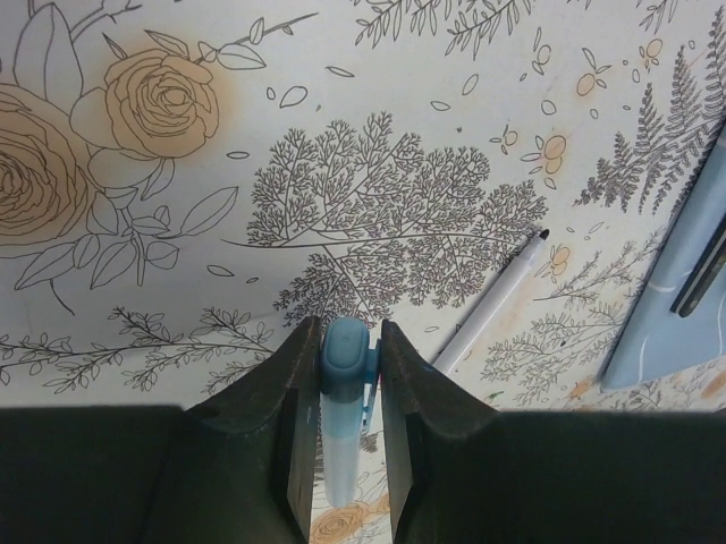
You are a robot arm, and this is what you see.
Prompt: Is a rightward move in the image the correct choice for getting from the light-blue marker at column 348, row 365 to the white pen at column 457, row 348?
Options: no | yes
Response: yes

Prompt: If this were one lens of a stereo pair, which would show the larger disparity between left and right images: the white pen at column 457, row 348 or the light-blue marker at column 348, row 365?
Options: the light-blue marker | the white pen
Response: the light-blue marker

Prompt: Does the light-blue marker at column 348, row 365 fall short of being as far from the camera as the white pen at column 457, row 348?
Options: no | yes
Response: yes

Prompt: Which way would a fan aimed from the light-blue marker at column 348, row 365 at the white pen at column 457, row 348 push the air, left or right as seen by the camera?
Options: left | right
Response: right

